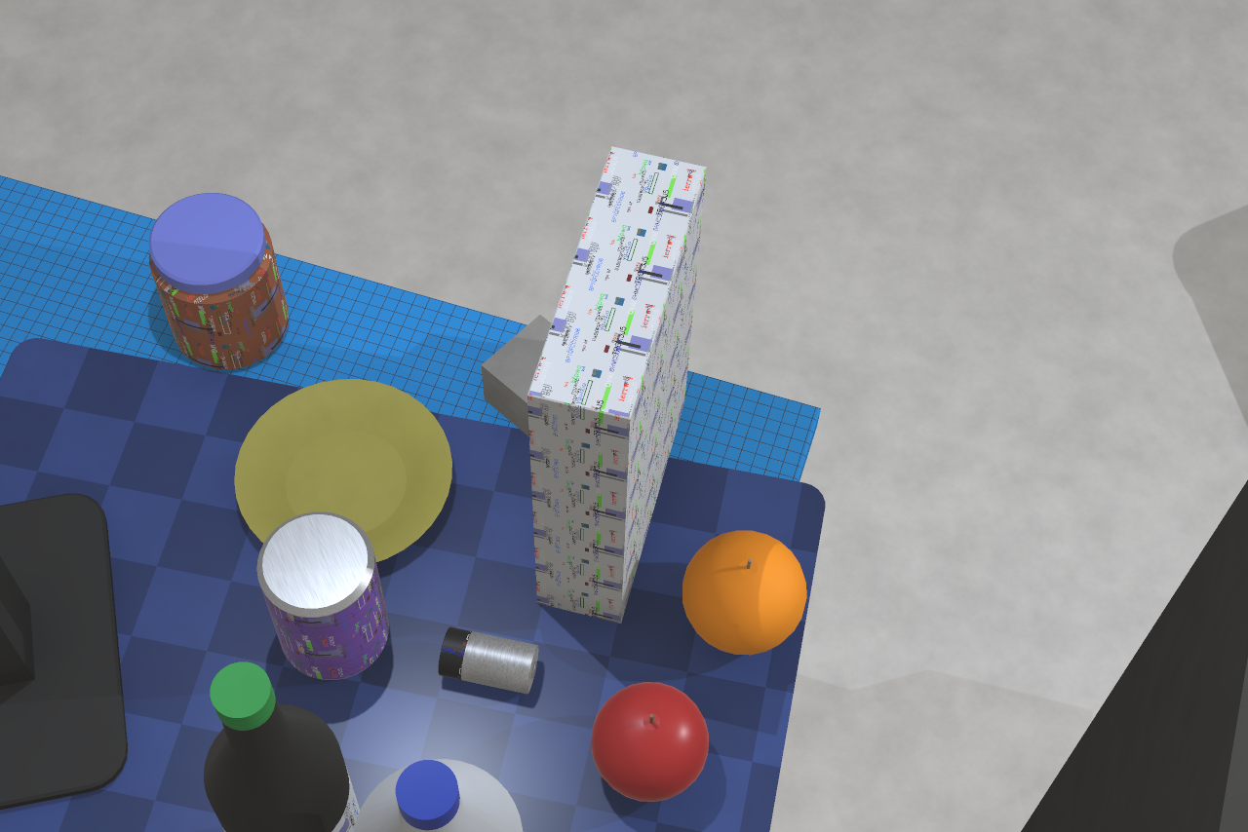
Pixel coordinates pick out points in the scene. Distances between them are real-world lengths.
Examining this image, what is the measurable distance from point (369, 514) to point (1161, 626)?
62.9cm

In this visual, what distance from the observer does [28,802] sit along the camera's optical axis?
1203mm

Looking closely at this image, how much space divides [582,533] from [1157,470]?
1.28 metres

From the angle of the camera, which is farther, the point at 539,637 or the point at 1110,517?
the point at 1110,517

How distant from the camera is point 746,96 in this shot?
254.6 centimetres

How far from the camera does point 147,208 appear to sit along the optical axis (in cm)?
243.2

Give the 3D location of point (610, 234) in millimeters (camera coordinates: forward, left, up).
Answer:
(1103, 8, 107)

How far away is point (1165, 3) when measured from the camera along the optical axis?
2.65 meters

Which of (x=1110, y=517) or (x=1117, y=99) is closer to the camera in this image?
(x=1110, y=517)

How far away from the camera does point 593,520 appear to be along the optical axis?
3.798 ft

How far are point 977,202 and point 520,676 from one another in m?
1.42

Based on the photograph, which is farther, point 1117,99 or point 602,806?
point 1117,99

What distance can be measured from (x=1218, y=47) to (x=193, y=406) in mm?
1766

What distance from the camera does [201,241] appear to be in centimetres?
129.8

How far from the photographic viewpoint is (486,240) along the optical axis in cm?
241.6

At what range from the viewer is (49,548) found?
1289 millimetres

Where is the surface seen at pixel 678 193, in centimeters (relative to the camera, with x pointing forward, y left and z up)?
(112.0, -3.2, 13.3)
